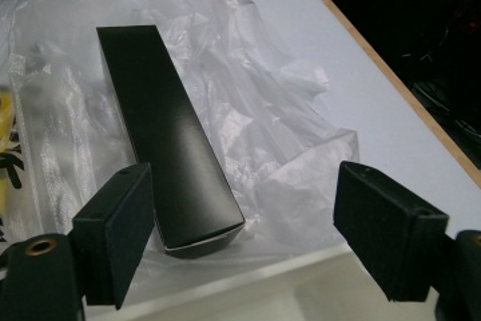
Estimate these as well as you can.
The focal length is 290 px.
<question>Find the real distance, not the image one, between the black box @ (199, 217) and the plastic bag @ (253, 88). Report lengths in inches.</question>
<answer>6 inches</answer>
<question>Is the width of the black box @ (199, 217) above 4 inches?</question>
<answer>No</answer>
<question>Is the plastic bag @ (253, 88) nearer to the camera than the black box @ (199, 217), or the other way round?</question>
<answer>The black box</answer>
